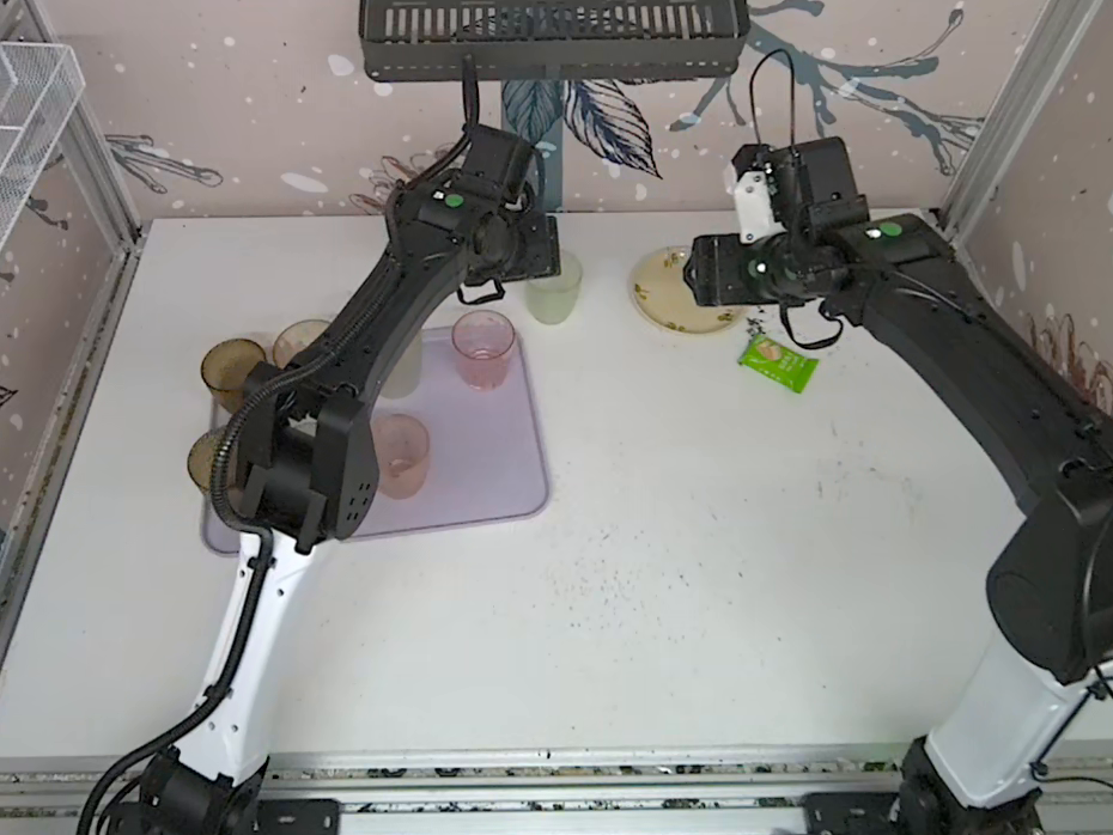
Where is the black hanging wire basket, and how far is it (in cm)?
(425, 16), 95.2 cm
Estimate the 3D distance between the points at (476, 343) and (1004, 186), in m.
0.75
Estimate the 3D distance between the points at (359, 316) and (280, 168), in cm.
60.7
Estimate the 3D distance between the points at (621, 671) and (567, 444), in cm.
25.3
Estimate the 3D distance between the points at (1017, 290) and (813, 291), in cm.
65.1
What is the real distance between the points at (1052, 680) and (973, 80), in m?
0.82
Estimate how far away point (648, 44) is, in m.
1.07
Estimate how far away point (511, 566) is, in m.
0.91
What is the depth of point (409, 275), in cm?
69.0
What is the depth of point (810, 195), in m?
0.67
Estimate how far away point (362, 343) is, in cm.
64.4
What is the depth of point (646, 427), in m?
1.01
